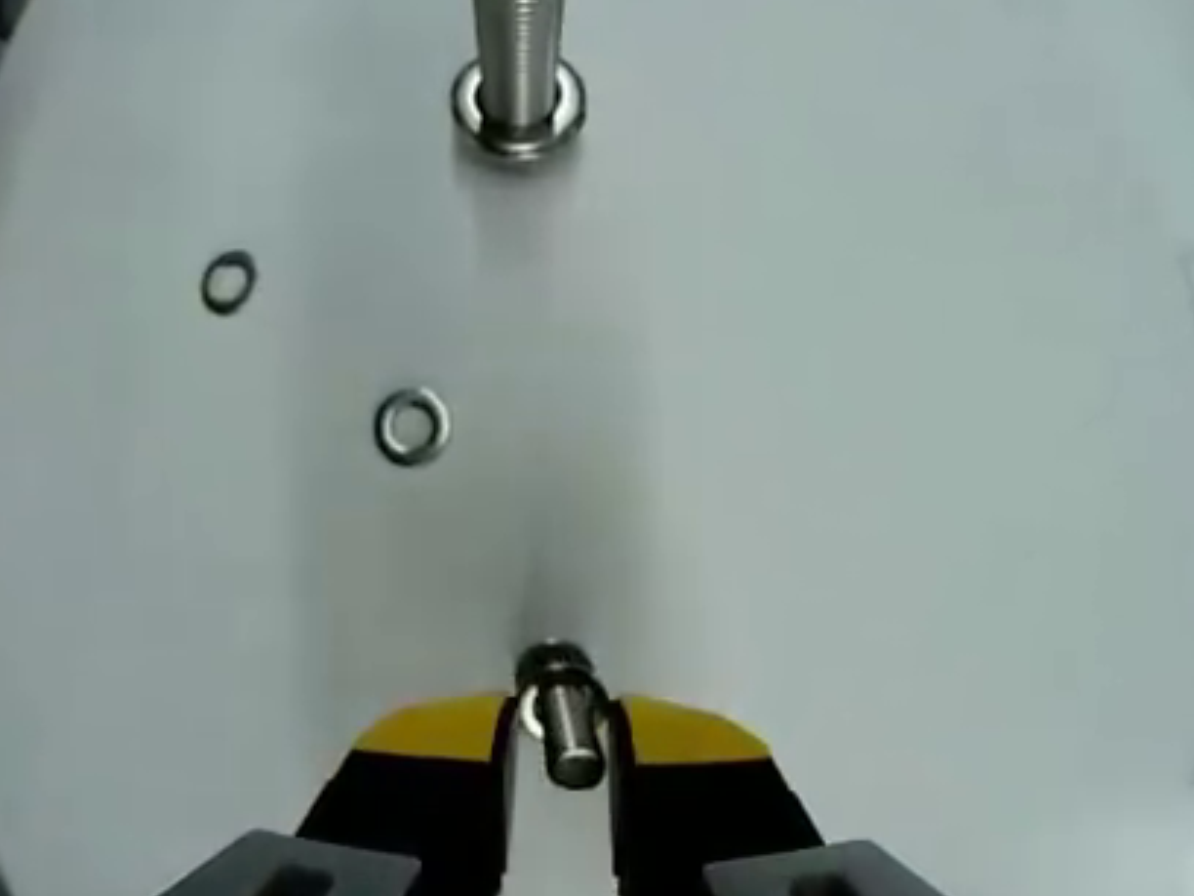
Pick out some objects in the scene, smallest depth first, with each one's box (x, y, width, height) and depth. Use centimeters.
- silver metal washer: [451, 61, 134, 100]; 14.8 cm
- silver metal washer: [375, 387, 76, 81]; 15.5 cm
- silver metal washer: [199, 249, 59, 67]; 15.8 cm

